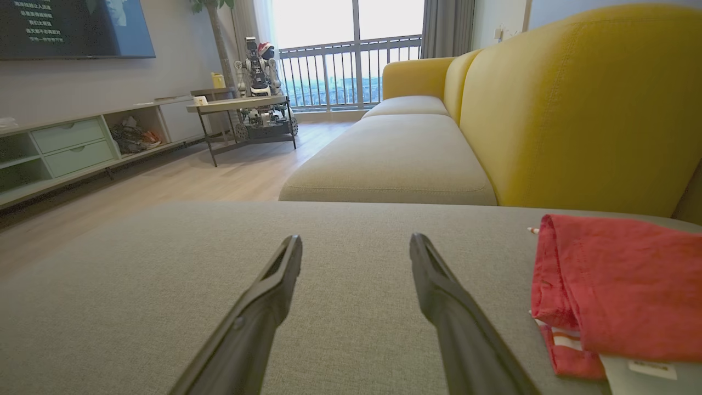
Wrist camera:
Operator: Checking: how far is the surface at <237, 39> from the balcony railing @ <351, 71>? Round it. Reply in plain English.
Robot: Roughly 158cm.
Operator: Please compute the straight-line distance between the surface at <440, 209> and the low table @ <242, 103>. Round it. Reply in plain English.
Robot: That's roughly 203cm.
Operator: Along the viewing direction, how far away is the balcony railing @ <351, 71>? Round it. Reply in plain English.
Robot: It's 373cm away.
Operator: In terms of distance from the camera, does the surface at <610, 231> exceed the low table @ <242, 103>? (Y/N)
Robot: N
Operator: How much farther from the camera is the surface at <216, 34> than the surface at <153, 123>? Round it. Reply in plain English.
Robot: It's 67cm farther away.
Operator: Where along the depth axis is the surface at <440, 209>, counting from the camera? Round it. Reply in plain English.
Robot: The depth is 45cm.
